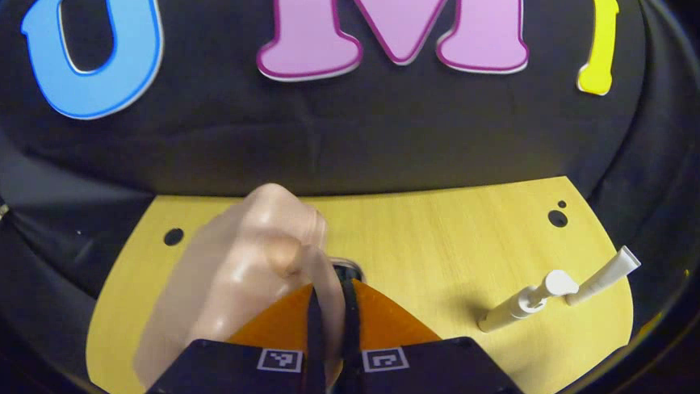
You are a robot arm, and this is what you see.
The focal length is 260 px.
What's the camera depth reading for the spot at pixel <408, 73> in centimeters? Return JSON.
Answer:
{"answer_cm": 28.5}
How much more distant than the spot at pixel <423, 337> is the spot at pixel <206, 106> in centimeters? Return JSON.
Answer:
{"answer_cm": 20.7}
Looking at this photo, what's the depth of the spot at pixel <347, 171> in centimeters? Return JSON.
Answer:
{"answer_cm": 44.7}
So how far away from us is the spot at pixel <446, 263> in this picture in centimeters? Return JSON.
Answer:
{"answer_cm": 42.6}
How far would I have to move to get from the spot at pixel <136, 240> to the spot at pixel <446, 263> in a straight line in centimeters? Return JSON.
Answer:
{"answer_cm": 64.2}
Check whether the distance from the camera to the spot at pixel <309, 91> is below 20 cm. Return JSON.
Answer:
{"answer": false}
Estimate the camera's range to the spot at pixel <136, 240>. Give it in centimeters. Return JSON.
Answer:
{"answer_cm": 43.6}
